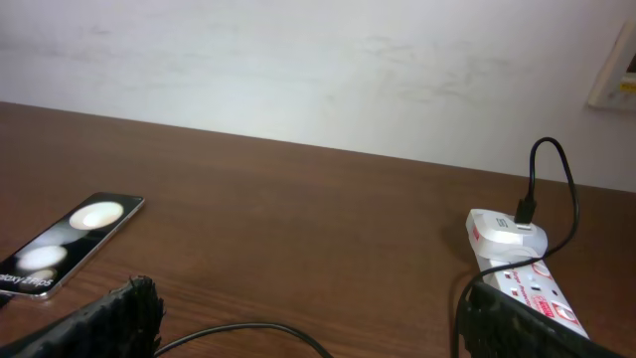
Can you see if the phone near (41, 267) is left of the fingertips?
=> Yep
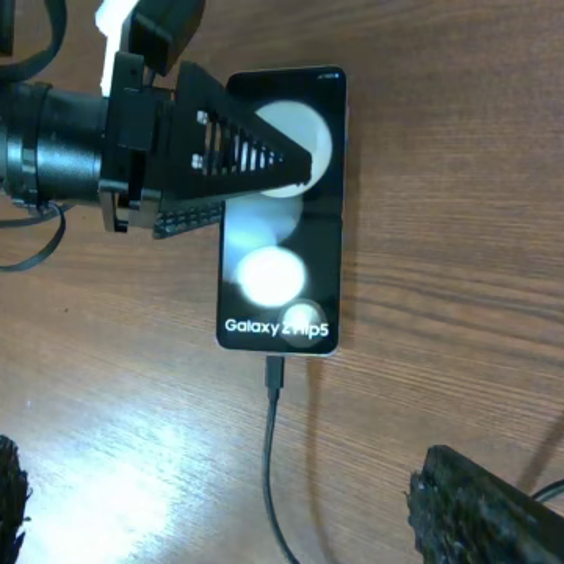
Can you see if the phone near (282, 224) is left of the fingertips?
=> Nope
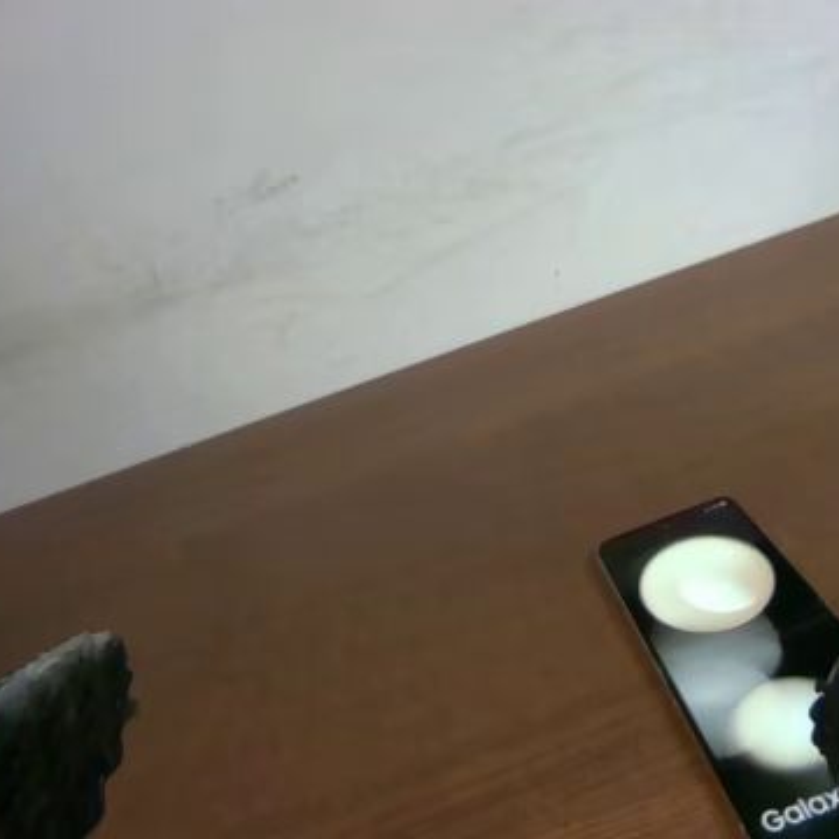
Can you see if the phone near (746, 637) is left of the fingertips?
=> Nope
